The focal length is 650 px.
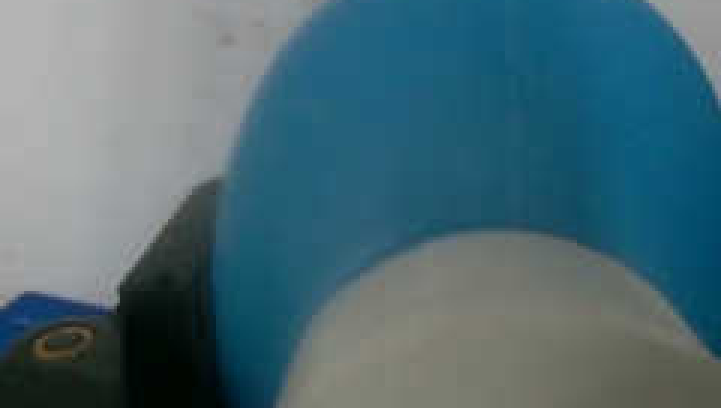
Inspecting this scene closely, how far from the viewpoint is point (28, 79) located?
30.0cm

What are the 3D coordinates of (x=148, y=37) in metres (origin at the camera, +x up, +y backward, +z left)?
(0.074, -0.286, 0.094)

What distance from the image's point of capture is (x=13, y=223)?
327 millimetres

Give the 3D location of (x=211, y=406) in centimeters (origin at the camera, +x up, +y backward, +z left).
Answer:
(-2.5, -8.2, 1.8)

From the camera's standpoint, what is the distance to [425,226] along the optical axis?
71mm

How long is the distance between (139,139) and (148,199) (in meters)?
0.030

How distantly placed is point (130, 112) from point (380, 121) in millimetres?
251

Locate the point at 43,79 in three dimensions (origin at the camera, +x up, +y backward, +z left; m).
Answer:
(0.058, -0.299, 0.146)

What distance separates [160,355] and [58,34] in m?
0.258

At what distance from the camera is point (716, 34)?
0.256 meters

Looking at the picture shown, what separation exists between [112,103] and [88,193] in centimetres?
4.8

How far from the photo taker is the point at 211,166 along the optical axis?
303mm

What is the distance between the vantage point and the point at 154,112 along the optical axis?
29.8 cm

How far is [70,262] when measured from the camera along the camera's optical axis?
330 millimetres

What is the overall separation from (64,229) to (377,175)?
0.956ft

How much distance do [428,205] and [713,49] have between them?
240 mm

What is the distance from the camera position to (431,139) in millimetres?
73

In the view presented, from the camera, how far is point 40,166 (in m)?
0.314
